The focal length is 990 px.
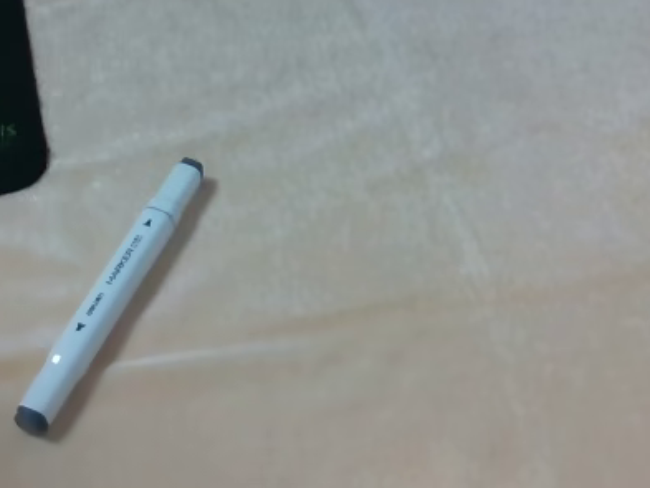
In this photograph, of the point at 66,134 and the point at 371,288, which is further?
the point at 66,134

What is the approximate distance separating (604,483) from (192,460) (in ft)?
0.507

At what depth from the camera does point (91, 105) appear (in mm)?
512

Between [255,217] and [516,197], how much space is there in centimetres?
12.2

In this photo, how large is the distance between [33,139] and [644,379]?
0.302 meters

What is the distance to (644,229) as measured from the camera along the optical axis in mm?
462

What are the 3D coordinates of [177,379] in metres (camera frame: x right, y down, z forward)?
(-0.061, 0.056, 0.413)

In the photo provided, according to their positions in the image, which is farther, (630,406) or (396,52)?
(396,52)

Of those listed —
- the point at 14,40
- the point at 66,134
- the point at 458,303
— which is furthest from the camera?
the point at 14,40

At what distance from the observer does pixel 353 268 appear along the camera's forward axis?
0.448m

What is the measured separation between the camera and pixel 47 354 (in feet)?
1.374

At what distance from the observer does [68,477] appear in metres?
0.386

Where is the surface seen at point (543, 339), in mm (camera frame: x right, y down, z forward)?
(90, 39, 426)

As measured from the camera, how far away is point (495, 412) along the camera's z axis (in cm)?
40.5

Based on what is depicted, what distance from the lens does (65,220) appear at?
464mm

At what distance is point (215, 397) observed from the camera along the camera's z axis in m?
0.408

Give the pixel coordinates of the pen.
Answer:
(113, 296)

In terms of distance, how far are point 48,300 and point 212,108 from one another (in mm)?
137
